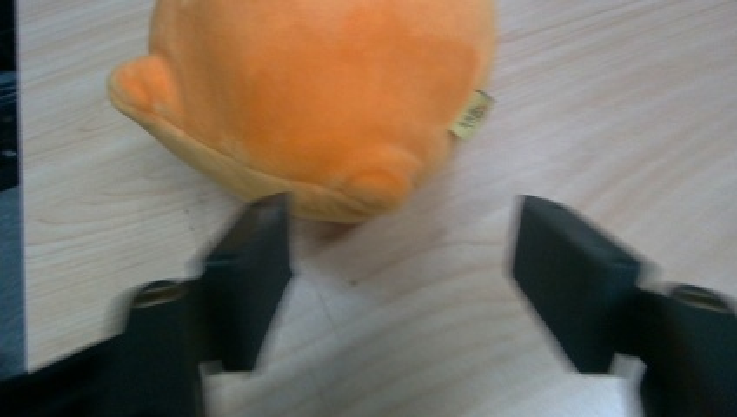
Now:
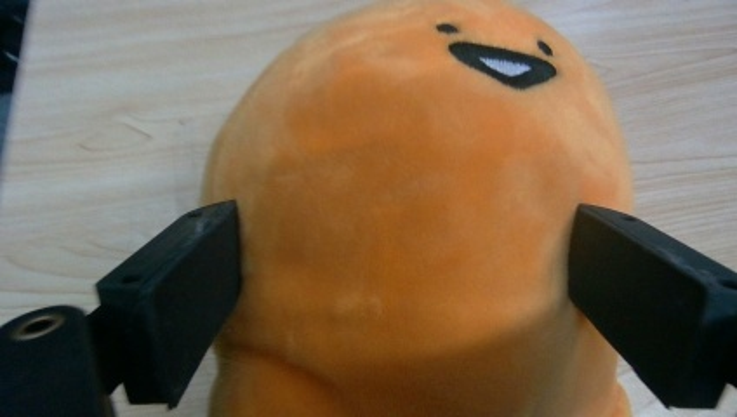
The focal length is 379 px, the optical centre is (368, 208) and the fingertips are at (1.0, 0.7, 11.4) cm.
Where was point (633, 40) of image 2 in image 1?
out of view
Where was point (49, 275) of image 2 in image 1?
[75, 224]
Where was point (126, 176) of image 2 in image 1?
[122, 141]
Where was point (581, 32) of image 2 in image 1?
out of view
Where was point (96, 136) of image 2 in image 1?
[92, 119]
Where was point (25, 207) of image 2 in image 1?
[46, 182]
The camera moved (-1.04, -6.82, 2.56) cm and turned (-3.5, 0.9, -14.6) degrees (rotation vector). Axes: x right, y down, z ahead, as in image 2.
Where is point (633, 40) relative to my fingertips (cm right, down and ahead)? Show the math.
In image 1: out of view, so can't triangulate
Estimated depth ≈ 23.1 cm
Right of the camera ≈ 16.4 cm
Down from the camera ≈ -10.4 cm
From the fingertips = (right, down, depth) − fingertips = (16.4, -10.4, 23.1) − (1.0, 0.7, 11.4) = (15.4, -11.1, 11.7) cm
Is that point where the fingertips would close? no
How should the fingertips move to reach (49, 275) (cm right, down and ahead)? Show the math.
In image 1: (75, 224)
Lens distortion: small
Without the rotation = (75, 224) rotated by (3.5, -0.9, 14.6) degrees = (72, 125)
Shift in y = 125 − 275 = -150 px
Pixels from centre = 125 − 208 = -83 px
Depth = (focal length × move down − pixels from centre × move ahead) ÷ shift = (379 × (-6.82) − (-83) × 2.56) ÷ (-150) = (-2584.78 − (-212.48)) ÷ (-150) = -2372.3 ÷ (-150) = 15.8 cm
Right of the camera ≈ -13.5 cm
Down from the camera ≈ 2.8 cm
From the fingertips = (right, down, depth) − fingertips = (-13.5, 2.8, 15.8) − (1.0, 0.7, 11.4) = (-14.5, 2.1, 4.4) cm
Is that point where the fingertips would close? no
